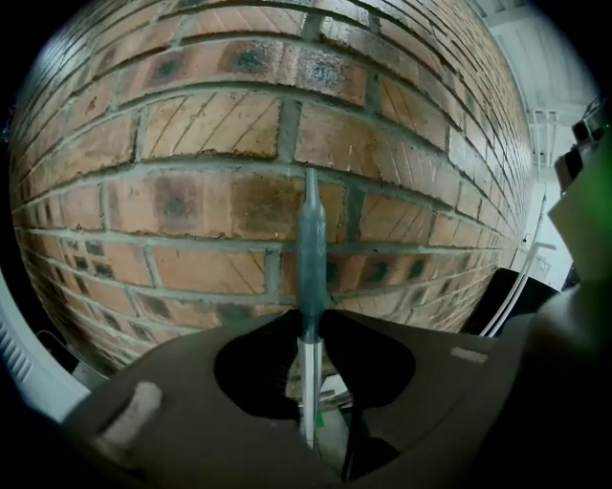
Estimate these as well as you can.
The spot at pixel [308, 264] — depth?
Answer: about 9.7 centimetres
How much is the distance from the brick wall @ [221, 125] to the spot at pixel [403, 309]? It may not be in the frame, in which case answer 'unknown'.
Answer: about 32.9 centimetres
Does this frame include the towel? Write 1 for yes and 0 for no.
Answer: 0
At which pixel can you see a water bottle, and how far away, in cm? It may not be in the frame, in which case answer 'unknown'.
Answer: unknown
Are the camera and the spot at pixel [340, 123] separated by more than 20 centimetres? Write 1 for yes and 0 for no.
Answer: 0
